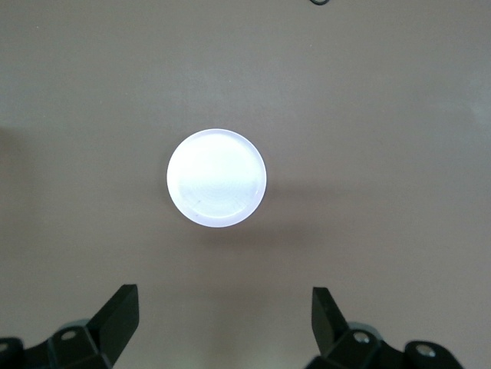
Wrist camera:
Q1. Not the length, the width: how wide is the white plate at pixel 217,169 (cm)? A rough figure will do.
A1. The span of the white plate at pixel 217,169 from edge to edge is 18 centimetres.

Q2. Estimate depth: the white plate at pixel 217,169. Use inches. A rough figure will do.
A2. Measured from the camera, the white plate at pixel 217,169 is 22 inches away.

